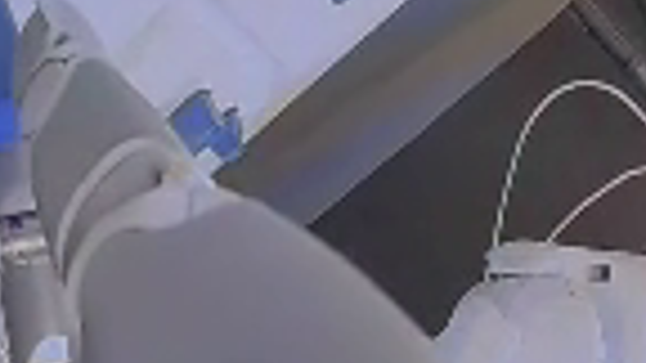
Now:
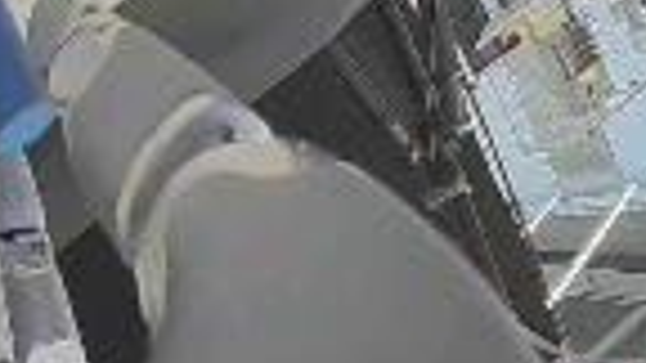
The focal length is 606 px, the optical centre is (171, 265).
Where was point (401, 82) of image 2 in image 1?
[644, 29]
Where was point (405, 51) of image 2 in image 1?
[645, 0]
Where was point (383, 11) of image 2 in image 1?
out of view
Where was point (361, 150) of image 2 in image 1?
[613, 92]
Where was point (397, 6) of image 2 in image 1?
out of view
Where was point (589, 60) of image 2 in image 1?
out of view
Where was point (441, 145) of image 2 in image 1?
out of view
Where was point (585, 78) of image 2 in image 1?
out of view
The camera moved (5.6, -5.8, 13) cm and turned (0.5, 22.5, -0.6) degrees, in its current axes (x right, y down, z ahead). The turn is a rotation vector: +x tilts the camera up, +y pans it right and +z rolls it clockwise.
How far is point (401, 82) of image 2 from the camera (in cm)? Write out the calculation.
Same point in image 1: (644, 29)
Lens distortion: too large to triangulate
Depth by eye ≈ 69.3 cm
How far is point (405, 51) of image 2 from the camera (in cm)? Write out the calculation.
Same point in image 1: (645, 0)
Lens distortion: too large to triangulate
Depth by eye ≈ 69.9 cm
